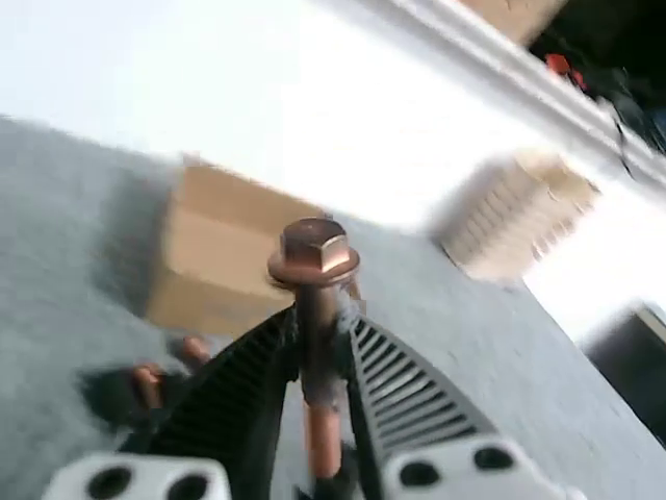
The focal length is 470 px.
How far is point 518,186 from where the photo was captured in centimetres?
64.5

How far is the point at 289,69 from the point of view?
1.517 feet

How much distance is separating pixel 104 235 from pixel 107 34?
0.168m

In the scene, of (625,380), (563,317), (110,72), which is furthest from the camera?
(625,380)

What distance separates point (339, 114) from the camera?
51.3cm

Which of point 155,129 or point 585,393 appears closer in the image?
point 155,129

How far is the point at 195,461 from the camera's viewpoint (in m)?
0.075

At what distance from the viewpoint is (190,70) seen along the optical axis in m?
0.426

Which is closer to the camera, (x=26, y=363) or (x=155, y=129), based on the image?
(x=26, y=363)

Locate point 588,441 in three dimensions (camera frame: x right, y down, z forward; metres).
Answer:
(0.272, 0.204, 0.503)

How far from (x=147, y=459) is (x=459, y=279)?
62.9 centimetres

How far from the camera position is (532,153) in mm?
660

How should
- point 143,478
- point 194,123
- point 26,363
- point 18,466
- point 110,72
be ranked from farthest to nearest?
point 194,123 → point 110,72 → point 26,363 → point 18,466 → point 143,478

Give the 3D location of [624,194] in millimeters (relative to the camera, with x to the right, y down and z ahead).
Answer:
(485, -93, 785)

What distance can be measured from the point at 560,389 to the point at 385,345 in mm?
543

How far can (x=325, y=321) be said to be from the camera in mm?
116

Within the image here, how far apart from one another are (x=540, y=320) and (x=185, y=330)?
57.5 centimetres

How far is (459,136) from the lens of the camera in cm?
59.4

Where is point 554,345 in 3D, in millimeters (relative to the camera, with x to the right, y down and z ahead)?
(310, 133, 663)

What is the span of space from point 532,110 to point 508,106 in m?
0.041

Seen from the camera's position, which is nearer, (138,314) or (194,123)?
(138,314)

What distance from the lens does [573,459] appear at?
1.508 ft
